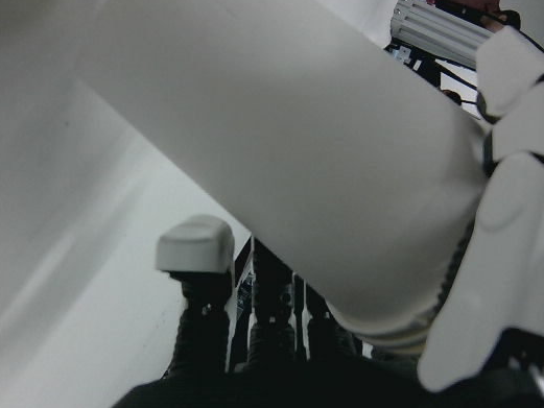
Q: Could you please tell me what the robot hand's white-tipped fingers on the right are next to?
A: A white cup
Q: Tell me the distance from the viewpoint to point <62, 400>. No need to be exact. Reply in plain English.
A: Point <62, 400> sits about 29 cm away.
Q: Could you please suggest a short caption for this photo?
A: Robotic hand holding a white cup
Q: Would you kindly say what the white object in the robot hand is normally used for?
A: It is a cup, normally used for holding drinks.
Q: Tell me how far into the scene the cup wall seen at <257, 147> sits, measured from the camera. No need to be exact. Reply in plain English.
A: Roughly 11 cm from the viewpoint.
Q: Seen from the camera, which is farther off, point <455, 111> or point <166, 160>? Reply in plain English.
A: Point <166, 160> is the farther one.
